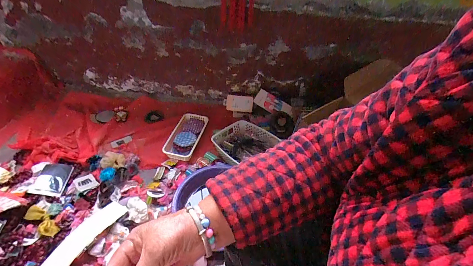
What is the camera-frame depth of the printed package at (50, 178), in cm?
90.6
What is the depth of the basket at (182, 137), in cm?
109.1
